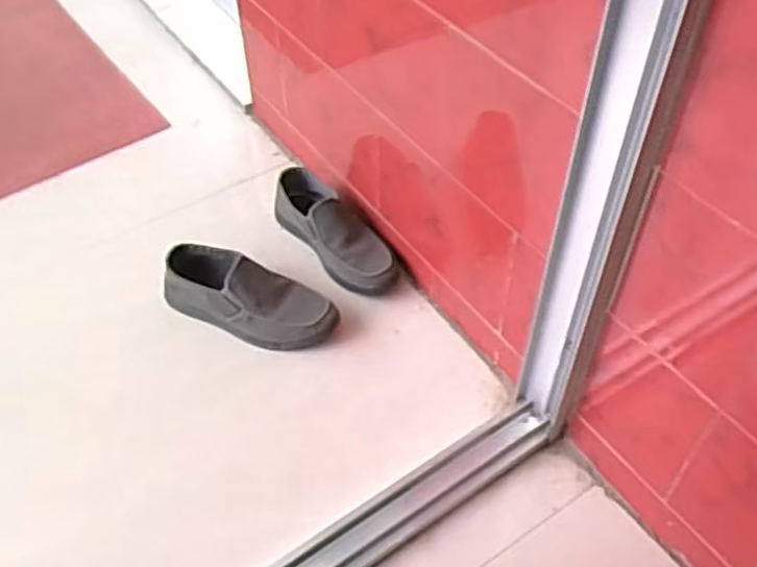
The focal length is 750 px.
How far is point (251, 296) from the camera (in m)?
1.08
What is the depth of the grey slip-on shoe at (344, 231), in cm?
121.2
